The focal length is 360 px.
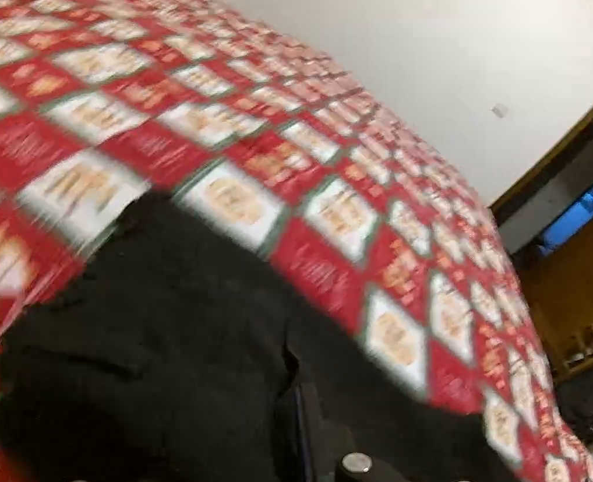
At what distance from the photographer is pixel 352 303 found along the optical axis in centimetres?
31.0

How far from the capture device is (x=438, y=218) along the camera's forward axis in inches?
26.14

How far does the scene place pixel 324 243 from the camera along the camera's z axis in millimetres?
347

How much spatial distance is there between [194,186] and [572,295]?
2.647 m

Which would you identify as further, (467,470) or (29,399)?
(467,470)

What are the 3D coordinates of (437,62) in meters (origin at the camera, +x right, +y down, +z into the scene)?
(0.865, -1.124, 1.877)

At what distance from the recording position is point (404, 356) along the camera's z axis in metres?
0.308

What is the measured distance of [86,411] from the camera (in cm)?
10.2

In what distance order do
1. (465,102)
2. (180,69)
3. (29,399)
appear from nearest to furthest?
(29,399), (180,69), (465,102)

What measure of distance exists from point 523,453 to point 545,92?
2330 millimetres

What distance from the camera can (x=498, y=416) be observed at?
1.126 feet

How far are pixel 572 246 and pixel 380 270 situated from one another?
282.0cm

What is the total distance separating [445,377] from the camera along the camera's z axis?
0.329 metres

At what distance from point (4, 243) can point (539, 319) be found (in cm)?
224.9

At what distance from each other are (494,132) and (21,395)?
2.494 metres

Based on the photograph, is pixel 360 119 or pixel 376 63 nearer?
pixel 360 119

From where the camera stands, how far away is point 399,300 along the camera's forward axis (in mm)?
368

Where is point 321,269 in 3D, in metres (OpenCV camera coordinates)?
(0.022, 0.025, 0.314)

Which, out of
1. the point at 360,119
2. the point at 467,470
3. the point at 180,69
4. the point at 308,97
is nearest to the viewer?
the point at 467,470

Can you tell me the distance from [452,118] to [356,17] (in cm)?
85.7

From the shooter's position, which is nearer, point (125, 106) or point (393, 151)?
point (125, 106)

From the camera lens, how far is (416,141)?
1169 millimetres

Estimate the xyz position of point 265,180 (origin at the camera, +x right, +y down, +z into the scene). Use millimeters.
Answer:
(-31, -62, 363)
